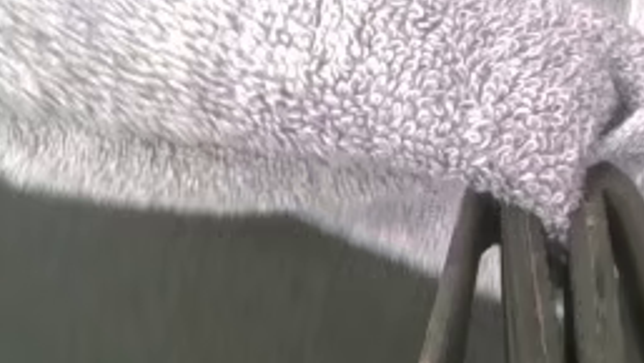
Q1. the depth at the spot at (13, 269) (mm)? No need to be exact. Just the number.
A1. 244

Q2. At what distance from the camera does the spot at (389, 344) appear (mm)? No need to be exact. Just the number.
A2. 209

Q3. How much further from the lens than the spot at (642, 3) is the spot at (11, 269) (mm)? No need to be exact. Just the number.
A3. 63

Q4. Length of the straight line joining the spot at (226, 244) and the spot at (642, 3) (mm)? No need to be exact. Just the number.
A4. 122

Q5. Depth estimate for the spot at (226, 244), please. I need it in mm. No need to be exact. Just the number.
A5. 224

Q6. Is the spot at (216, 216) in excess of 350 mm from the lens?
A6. no

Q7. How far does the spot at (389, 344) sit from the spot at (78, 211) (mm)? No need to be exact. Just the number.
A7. 93

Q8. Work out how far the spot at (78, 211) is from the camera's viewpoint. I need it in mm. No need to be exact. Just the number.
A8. 237

